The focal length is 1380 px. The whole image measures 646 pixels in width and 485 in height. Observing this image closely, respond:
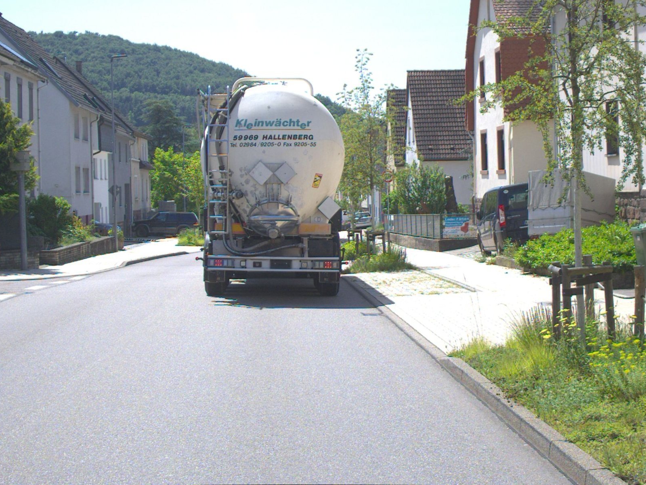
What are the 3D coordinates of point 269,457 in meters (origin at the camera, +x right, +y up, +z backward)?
(-0.34, -1.37, -8.89)

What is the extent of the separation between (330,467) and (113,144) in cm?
6817

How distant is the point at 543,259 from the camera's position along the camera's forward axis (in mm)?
29399

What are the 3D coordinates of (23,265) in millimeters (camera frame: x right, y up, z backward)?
(-8227, -629, -37899)

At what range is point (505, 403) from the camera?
10892mm

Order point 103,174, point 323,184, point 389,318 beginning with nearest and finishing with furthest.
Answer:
point 389,318, point 323,184, point 103,174

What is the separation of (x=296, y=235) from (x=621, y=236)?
23.4ft

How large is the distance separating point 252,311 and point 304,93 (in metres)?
4.02

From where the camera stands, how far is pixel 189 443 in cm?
949

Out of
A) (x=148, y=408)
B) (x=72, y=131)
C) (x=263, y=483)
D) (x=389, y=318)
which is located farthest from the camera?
(x=72, y=131)

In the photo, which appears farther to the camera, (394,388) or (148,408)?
(394,388)

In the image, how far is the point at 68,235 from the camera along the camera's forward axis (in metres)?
50.2

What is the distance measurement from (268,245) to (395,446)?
14.2 m

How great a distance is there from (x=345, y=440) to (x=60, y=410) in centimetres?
267

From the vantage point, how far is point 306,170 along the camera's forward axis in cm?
2310

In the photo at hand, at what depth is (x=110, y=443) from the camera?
9353 mm

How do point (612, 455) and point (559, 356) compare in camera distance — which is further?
point (559, 356)

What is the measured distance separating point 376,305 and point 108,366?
10.0 meters

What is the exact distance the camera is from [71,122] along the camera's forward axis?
2669 inches

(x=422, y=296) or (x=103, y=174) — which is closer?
(x=422, y=296)

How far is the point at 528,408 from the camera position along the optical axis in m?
10.2

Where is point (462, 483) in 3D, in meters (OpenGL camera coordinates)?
(0.82, -1.41, -8.14)

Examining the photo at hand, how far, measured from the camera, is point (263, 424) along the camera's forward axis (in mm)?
10236
